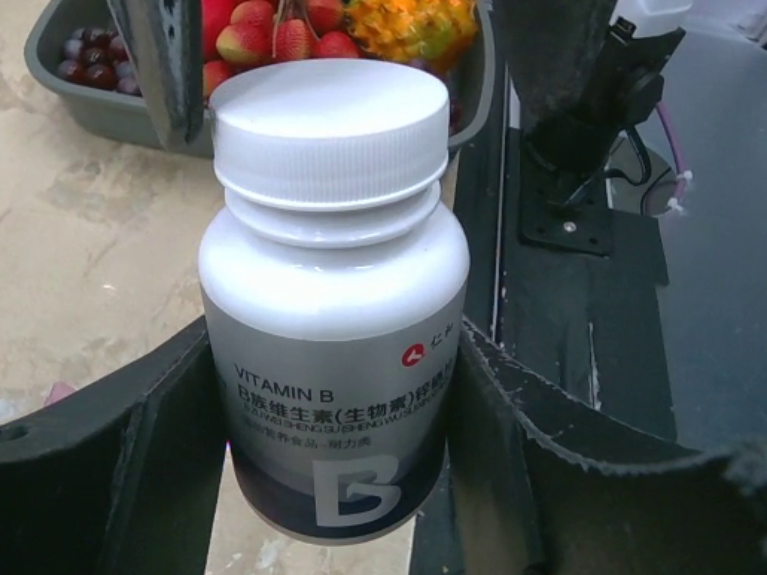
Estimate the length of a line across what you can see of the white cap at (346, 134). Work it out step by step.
Physical span ≈ 3.5 cm
Edge pixels: (215, 134), (447, 134)
Span in the image = 447 − 215 = 232 px
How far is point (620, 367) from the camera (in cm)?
37.6
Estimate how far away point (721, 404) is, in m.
0.367
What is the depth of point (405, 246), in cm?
9.3
